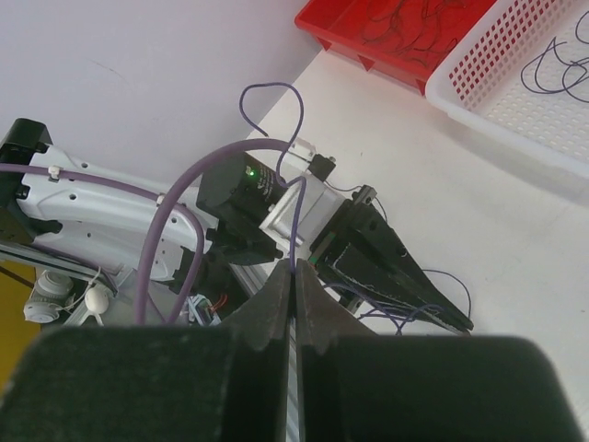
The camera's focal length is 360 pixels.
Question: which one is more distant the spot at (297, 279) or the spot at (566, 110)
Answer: The spot at (566, 110) is the farther one.

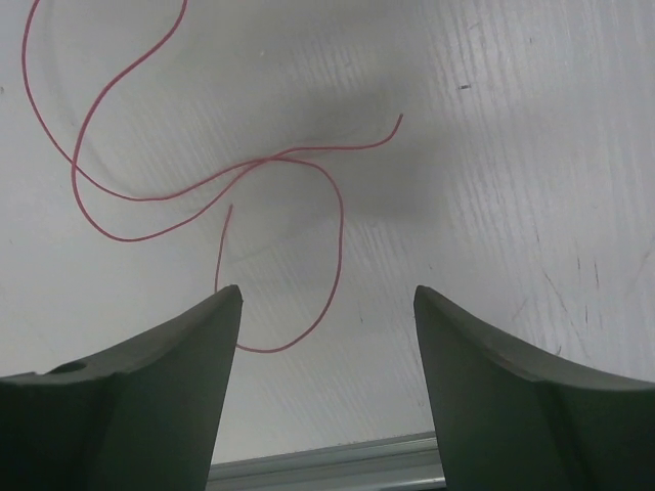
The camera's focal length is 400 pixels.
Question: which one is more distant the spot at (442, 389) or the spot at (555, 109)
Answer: The spot at (555, 109) is the farther one.

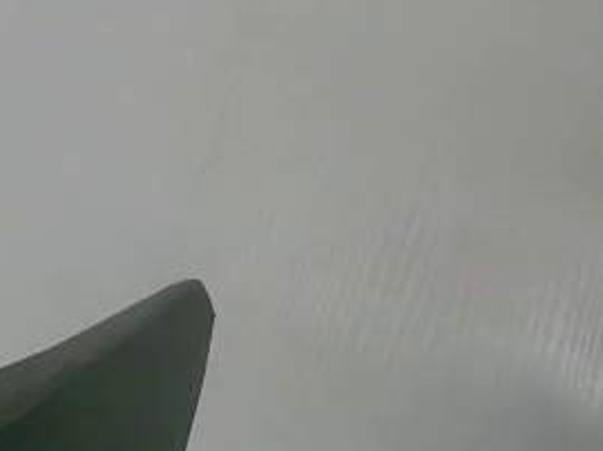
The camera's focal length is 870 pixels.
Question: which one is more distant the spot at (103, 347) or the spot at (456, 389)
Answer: The spot at (456, 389) is the farther one.

